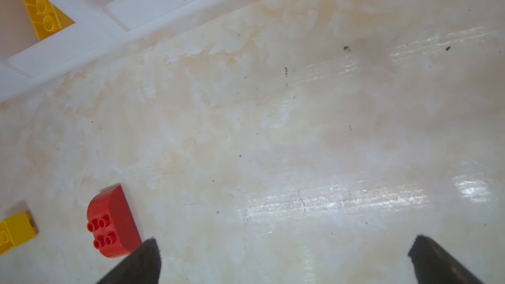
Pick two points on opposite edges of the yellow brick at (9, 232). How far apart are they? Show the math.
True span ≈ 3.1 cm
Endpoints: (3, 220), (17, 246)
Span in pixels = √((17 - 3)² + (246 - 220)²) = 30 px
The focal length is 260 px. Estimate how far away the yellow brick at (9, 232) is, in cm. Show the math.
Depth = focal length · true span / span in pixels = 260 · 3.1 / 30 = 26.9 cm
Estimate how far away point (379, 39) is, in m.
0.172
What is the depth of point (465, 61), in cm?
15.8
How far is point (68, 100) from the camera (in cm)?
27.0
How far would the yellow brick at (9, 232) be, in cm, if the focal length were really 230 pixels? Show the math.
Depth = focal length · true span / span in pixels = 230 · 3.1 / 30 = 23.8 cm
